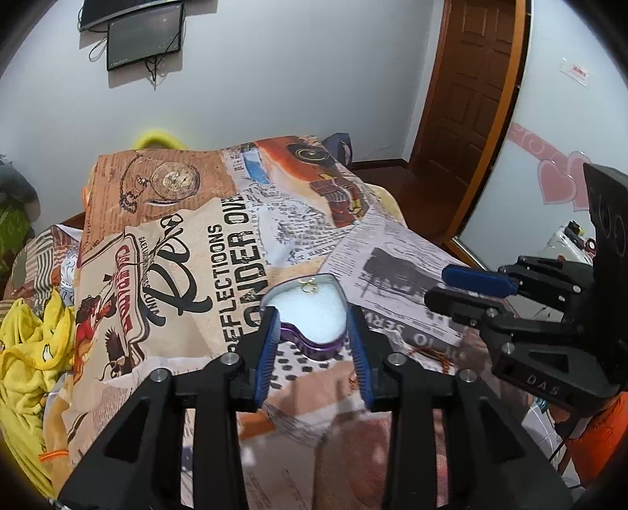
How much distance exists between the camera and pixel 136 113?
84.6cm

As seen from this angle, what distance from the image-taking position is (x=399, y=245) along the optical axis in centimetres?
38.4

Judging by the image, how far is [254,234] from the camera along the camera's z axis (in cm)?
36.7

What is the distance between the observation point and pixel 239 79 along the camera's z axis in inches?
40.86

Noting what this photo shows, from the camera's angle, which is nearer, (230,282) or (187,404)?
(187,404)

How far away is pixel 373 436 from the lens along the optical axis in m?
0.17

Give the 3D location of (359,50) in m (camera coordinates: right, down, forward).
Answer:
(0.304, -1.383, 1.187)

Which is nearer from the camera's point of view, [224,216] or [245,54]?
[224,216]

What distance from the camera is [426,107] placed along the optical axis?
166.6cm

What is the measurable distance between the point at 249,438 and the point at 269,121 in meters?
1.53

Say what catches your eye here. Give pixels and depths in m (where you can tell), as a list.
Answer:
- wooden door [467, 98]: 1.278 m
- bedspread [196, 275]: 0.299 m
- small gold ring [310, 285]
- purple heart-shaped box [310, 314]: 0.263 m

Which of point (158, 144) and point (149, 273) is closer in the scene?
point (149, 273)

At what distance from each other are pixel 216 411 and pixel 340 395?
0.634ft

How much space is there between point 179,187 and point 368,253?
0.45m

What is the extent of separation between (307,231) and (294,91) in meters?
1.29

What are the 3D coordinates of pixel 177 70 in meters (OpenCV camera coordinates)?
(-0.705, -0.942, 0.816)

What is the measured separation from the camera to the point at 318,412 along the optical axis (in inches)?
7.69

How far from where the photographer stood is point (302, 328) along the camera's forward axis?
24.3 cm
